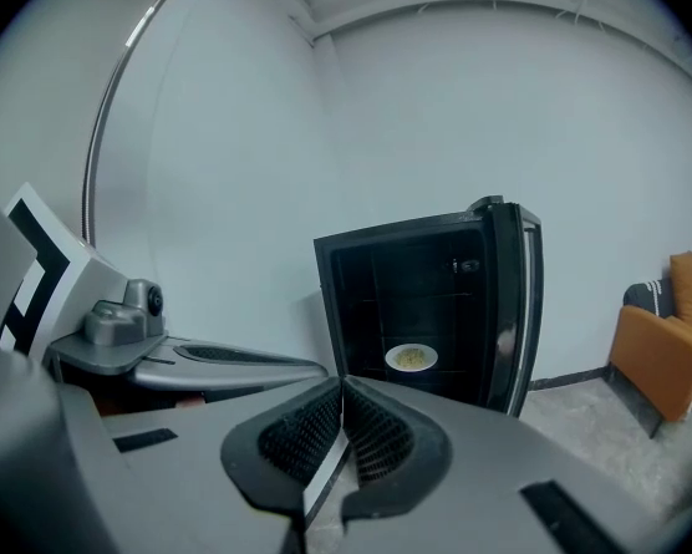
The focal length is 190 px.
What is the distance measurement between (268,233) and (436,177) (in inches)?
34.10

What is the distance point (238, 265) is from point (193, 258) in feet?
0.39

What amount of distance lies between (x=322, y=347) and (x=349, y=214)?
0.75 metres

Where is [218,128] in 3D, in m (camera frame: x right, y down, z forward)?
(-0.355, -0.421, 0.387)

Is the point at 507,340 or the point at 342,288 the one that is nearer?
the point at 507,340

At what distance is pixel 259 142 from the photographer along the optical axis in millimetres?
522

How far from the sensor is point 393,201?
38.27 inches

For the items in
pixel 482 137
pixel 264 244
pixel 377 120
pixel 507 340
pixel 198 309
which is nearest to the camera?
pixel 507 340

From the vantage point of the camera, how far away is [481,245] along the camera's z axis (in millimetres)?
316

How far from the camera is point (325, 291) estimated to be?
1.471 feet

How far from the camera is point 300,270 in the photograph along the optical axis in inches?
26.65

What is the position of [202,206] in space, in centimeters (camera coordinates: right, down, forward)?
(-34.2, -17.2, 36.8)

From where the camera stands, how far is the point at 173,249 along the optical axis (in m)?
0.31

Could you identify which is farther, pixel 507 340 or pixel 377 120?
pixel 377 120

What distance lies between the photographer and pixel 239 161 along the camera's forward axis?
1.507 ft

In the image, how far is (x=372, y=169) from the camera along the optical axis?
3.217 feet

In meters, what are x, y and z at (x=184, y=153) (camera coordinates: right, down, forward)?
(-0.381, -0.298, 0.316)

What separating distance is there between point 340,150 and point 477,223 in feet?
3.36

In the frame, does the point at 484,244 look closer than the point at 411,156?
Yes

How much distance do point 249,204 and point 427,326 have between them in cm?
71.1

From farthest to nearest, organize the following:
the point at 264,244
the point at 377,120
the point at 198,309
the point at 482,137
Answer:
the point at 377,120, the point at 482,137, the point at 264,244, the point at 198,309

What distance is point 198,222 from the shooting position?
362 mm

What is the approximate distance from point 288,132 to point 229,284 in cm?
66.0
